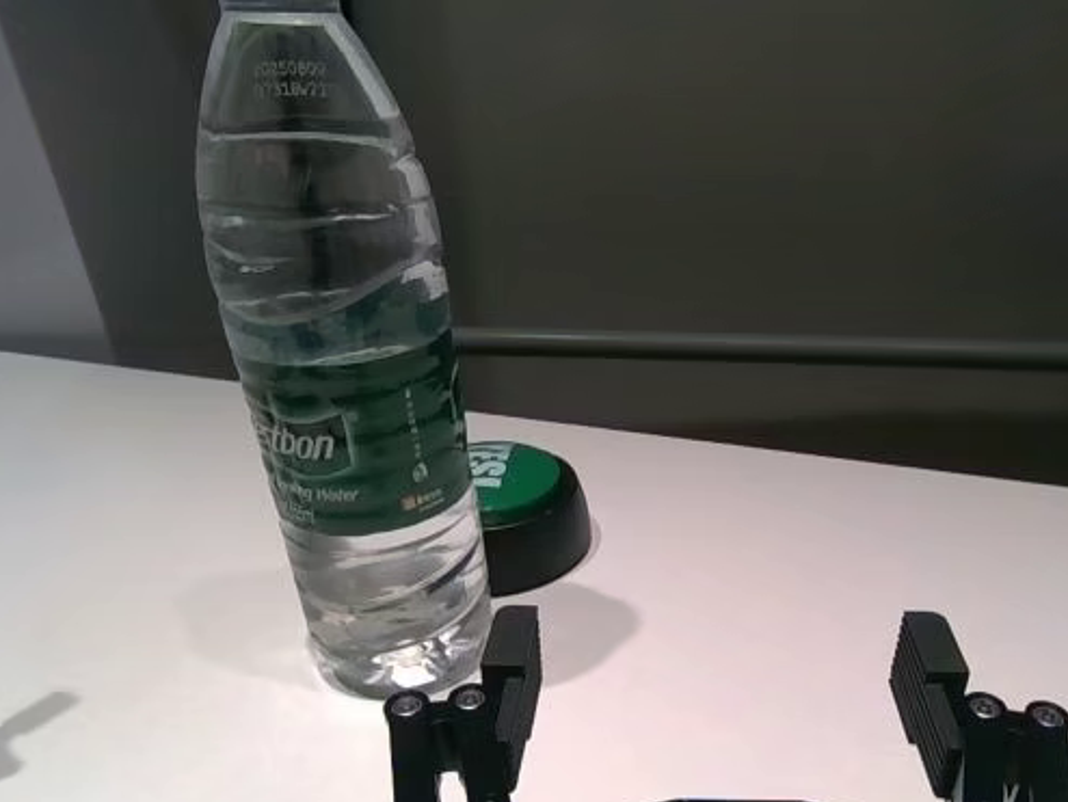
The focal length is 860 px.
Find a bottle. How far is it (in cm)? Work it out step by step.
Location: (351, 390)
Opposite edges: (234, 361), (452, 326)
Size in the image = sqrt((452 - 234)**2 + (361 - 326)**2) = 221 px
True size ~ 5.8 cm
Depth = focal length * true size / size in the image = 860 * 5.8 / 221 = 22.6 cm
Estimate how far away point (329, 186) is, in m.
0.205
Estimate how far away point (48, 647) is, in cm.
30.9
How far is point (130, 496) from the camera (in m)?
0.408
